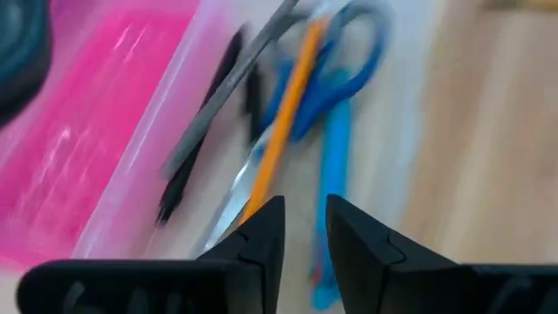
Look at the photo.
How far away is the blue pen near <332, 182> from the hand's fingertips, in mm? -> approx 39 millimetres
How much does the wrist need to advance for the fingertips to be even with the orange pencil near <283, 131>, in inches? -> 1.9 inches.
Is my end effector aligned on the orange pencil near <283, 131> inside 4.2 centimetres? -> Yes.
